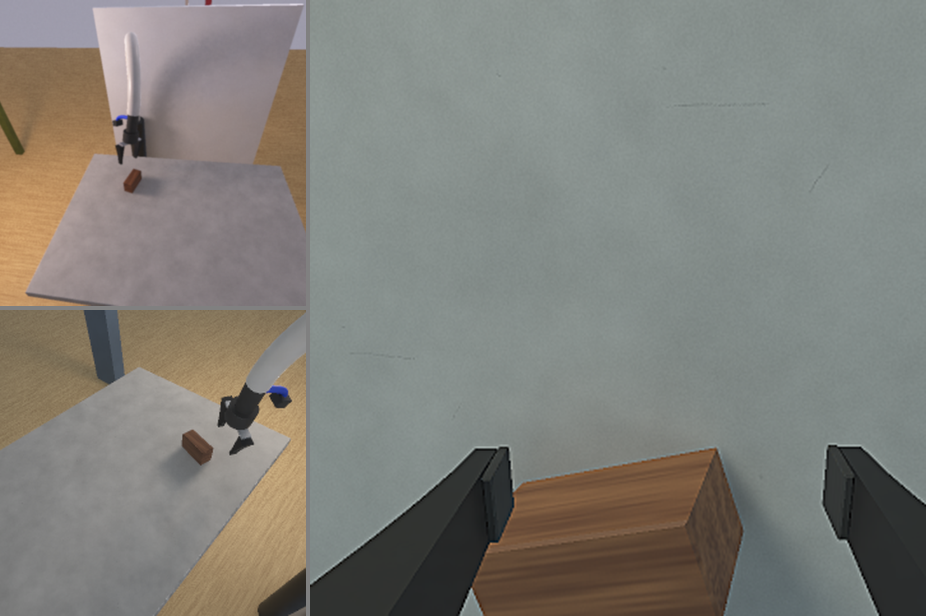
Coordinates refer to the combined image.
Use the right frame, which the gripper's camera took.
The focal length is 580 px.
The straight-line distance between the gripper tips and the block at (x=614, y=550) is 55 mm.
